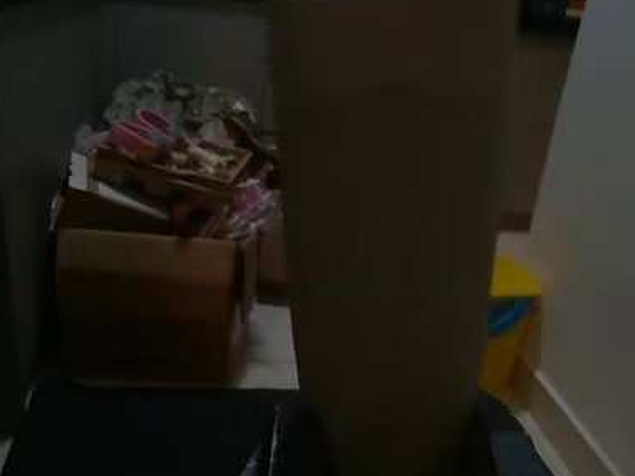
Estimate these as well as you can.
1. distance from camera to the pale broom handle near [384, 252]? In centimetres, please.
I'd say 7.1 centimetres.
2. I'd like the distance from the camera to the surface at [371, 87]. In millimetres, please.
Close to 64 millimetres.
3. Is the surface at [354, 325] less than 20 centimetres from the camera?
Yes.
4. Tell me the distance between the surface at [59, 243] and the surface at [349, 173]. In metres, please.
approx 1.163 metres
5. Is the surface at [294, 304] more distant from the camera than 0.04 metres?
Yes.
